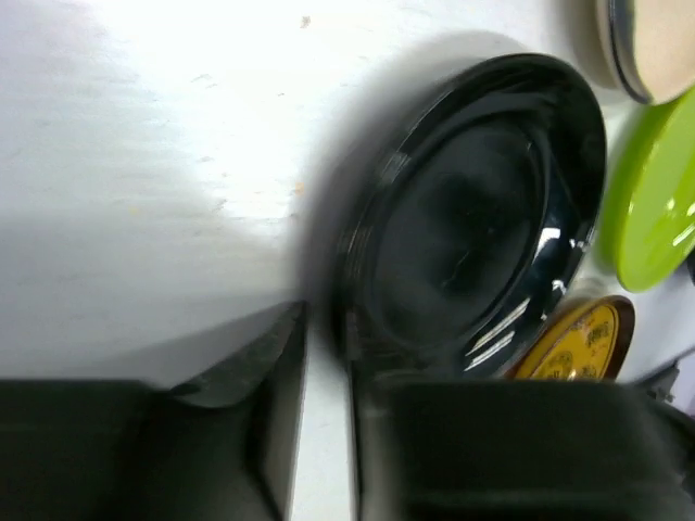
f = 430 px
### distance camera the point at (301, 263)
About 14.5 cm.

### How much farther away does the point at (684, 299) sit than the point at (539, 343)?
It's 17.1 cm farther away.

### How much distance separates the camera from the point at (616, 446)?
About 3.1 cm from the camera.

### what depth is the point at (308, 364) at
16.6 cm, roughly.

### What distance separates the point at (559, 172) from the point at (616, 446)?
About 17.4 cm apart.

